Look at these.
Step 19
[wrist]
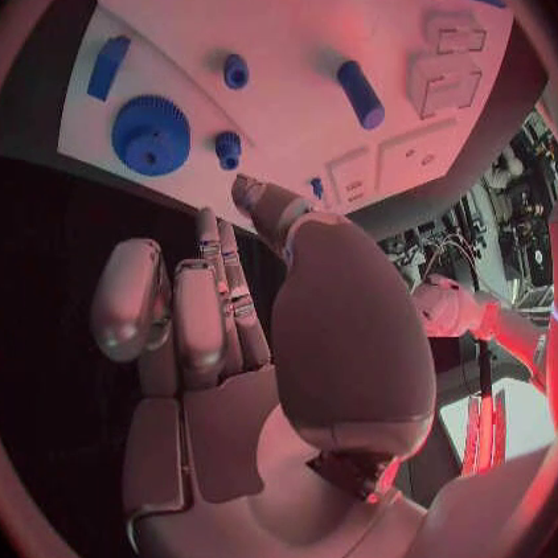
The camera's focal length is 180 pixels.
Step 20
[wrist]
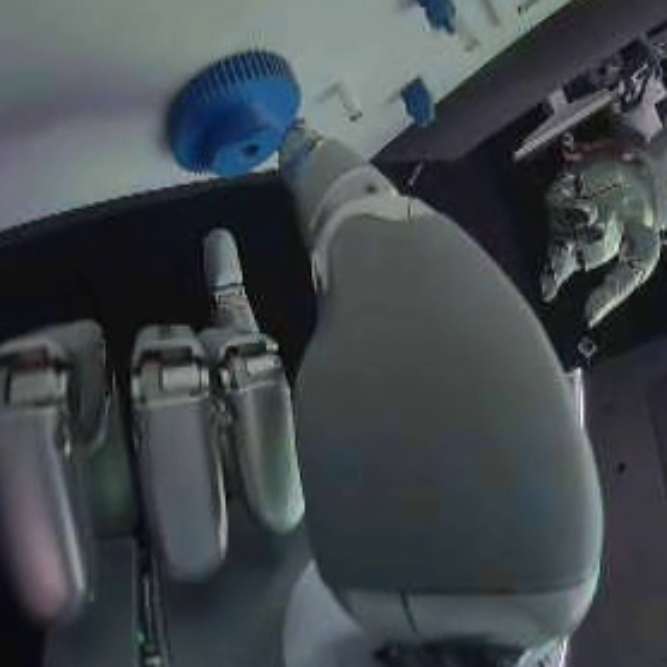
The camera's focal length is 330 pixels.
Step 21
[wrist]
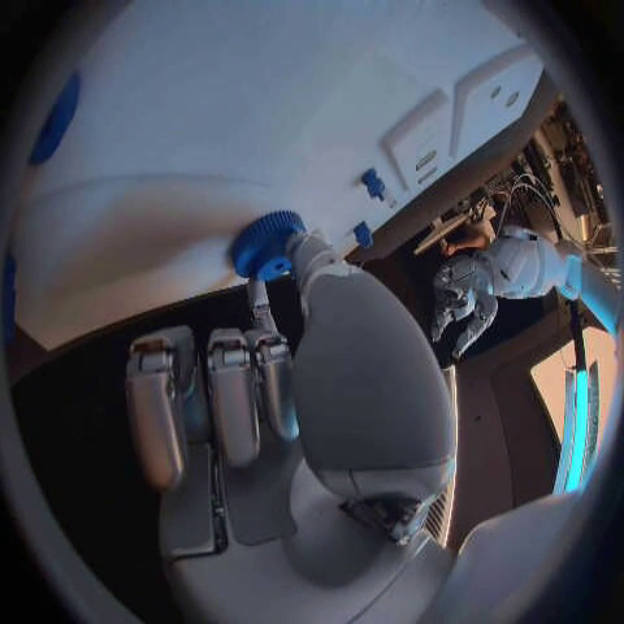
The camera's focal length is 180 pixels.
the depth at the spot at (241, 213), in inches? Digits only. 3.6
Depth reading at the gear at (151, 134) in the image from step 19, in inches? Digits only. 3.2
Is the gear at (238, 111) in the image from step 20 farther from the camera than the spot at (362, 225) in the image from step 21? No.
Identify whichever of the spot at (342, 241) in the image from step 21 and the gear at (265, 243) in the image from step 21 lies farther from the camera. spot at (342, 241) in the image from step 21
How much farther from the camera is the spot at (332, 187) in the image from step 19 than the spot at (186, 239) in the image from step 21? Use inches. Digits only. 5.9
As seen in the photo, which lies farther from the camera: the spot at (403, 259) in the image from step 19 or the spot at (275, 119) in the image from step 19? spot at (403, 259) in the image from step 19
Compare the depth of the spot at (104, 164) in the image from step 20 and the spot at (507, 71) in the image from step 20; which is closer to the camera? spot at (104, 164) in the image from step 20
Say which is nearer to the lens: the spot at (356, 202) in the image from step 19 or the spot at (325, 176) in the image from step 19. spot at (325, 176) in the image from step 19
